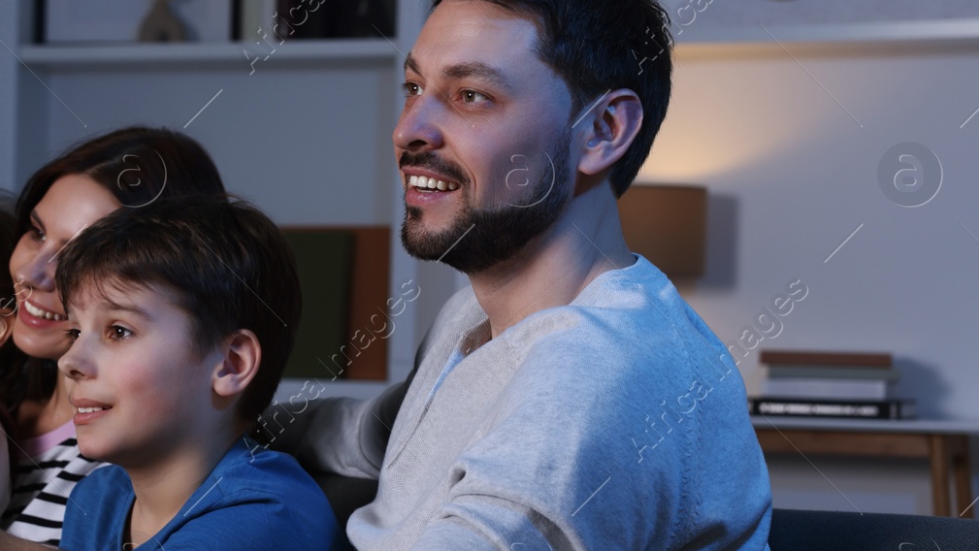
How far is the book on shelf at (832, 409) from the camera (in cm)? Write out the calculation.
Opposite edges: (749, 406), (915, 409)
Actual span: about 38.1 cm
Span in the image = sqrt((915 - 749)^2 + (409 - 406)^2) = 166 px
Focal length: about 1420 px
Distance from the camera = focal length * actual span / span in the image = 1420 * 38.1 / 166 = 325.9 cm
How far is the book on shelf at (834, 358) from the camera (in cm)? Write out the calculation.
Opposite edges: (759, 357), (892, 360)
Actual span: about 31.1 cm
Span in the image = sqrt((892 - 759)^2 + (360 - 357)^2) = 133 px
Distance from the camera = focal length * actual span / span in the image = 1420 * 31.1 / 133 = 332.0 cm
